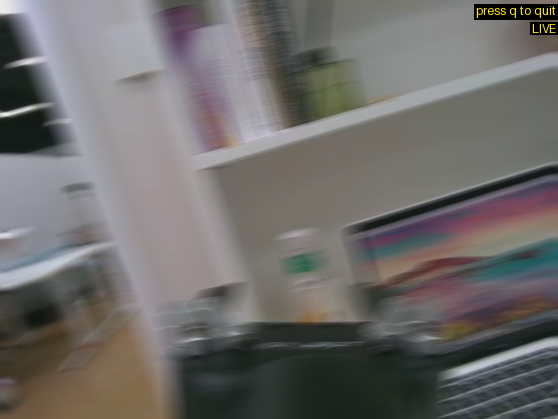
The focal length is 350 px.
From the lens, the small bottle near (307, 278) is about 49.4 centimeters away.
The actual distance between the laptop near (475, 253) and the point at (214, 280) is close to 49.6 centimeters.
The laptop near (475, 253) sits 41.0 centimeters from the camera.
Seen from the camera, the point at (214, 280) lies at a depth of 72.2 centimeters.
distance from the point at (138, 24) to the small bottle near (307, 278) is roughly 55.7 centimeters
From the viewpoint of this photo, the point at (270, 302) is 72.9 centimeters away.
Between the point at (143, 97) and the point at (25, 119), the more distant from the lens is the point at (25, 119).
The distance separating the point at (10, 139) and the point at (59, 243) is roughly 195.7 centimeters.
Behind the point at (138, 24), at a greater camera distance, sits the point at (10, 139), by 452.1 centimeters.
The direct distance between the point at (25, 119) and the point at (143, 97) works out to 599.3 centimeters.
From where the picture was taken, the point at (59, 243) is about 463.2 centimeters away.
